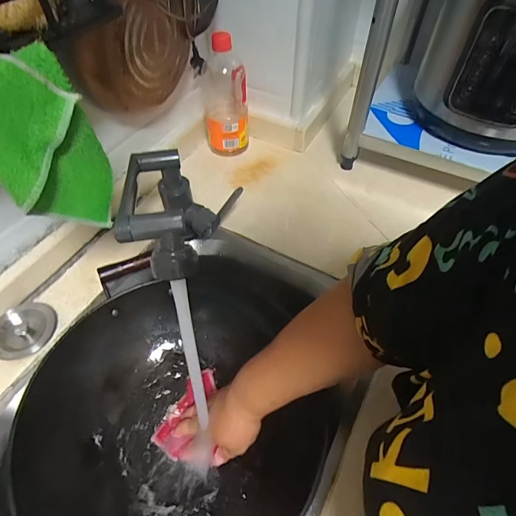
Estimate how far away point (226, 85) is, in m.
0.653
